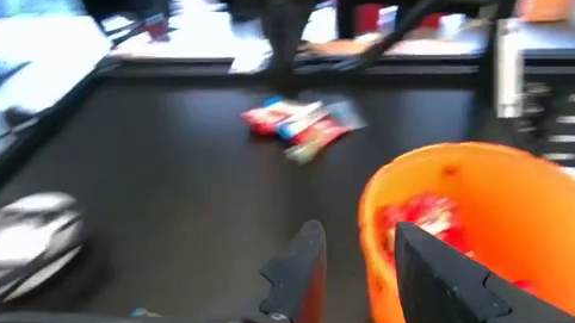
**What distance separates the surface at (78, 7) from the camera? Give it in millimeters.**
2440

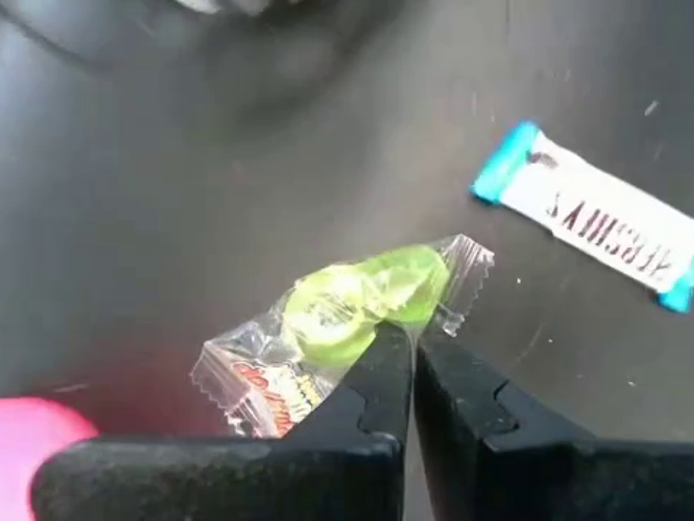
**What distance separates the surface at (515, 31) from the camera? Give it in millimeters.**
197

